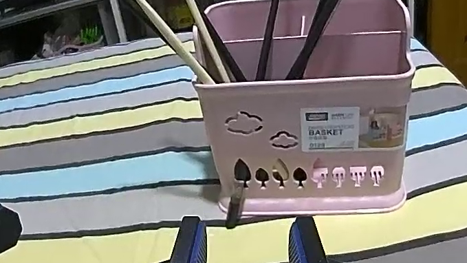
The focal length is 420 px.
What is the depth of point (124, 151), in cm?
42.1
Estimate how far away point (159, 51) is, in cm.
66.6
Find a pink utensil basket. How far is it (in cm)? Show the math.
Pixel: (321, 142)
Edge pixels: (201, 108), (409, 99)
Apparent span = √((409 - 201)² + (108 - 99)²) = 208 px
Physical span ≈ 13.7 cm
Distance from the camera = focal length · physical span / apparent span = 420 · 13.7 / 208 = 27.7 cm
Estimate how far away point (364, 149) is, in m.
0.281
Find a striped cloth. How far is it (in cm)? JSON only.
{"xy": [92, 144], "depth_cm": 44.0}
